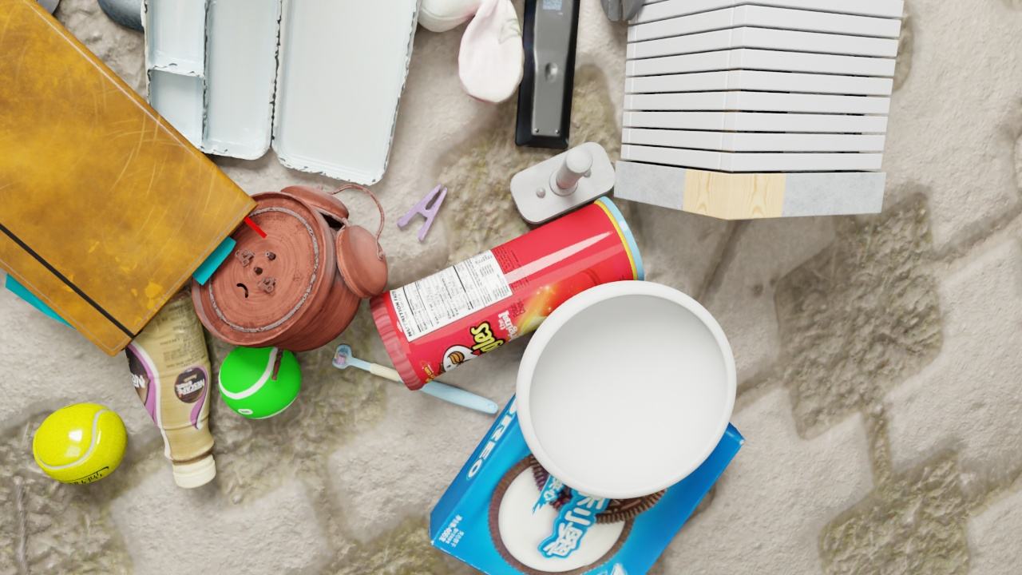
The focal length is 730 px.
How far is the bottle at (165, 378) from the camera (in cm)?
60.3
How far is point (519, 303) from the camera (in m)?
0.570
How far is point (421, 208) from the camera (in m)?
0.615
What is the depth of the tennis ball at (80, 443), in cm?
59.8
